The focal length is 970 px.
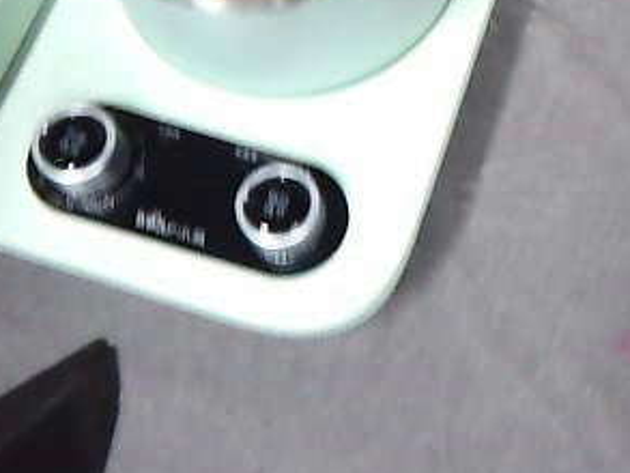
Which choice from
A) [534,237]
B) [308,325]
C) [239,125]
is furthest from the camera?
[534,237]

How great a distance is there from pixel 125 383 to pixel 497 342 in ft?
0.530

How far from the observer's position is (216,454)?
42.5 cm

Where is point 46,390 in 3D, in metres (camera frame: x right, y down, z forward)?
(-0.029, 0.016, 0.112)

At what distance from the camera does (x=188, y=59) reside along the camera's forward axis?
15.44 inches

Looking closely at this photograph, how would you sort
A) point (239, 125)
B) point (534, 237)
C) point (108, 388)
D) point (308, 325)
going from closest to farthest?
point (108, 388)
point (308, 325)
point (239, 125)
point (534, 237)

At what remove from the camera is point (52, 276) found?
45.6 cm

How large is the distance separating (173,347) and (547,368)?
163 mm

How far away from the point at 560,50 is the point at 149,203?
209mm

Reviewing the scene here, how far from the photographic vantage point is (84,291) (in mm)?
452

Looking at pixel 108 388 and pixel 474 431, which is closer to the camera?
pixel 108 388

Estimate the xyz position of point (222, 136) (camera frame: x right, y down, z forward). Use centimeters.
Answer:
(-3.8, -4.1, 40.3)

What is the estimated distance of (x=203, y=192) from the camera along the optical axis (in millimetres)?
396

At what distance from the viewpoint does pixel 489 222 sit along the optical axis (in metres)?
0.439

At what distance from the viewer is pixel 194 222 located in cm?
39.4

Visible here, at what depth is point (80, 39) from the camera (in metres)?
0.424

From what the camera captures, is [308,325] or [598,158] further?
[598,158]

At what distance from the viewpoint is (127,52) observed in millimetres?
421

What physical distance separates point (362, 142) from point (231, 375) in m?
0.117

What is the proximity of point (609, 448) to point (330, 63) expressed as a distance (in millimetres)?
198

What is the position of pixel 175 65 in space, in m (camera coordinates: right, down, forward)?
(-0.058, -0.072, 0.409)

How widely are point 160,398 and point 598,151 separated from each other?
225 mm
